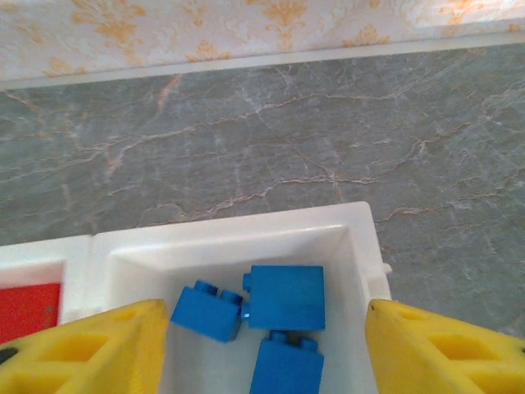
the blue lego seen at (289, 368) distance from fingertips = 0.08 m
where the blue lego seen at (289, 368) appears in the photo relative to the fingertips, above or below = Below
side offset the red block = Left 0.13 m
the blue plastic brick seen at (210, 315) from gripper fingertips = 0.08 m
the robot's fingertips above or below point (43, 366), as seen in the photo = Above
